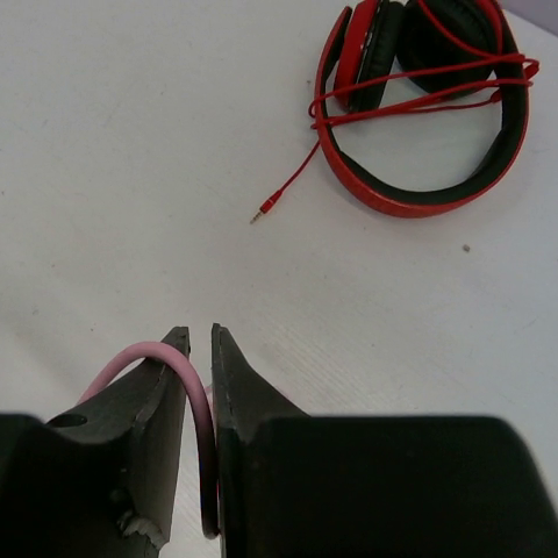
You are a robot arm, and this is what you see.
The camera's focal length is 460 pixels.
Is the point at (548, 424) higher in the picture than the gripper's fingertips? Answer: no
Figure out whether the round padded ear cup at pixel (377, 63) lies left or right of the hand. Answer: right
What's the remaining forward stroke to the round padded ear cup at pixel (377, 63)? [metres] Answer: approx. 0.265 m
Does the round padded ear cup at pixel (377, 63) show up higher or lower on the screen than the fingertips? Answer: higher
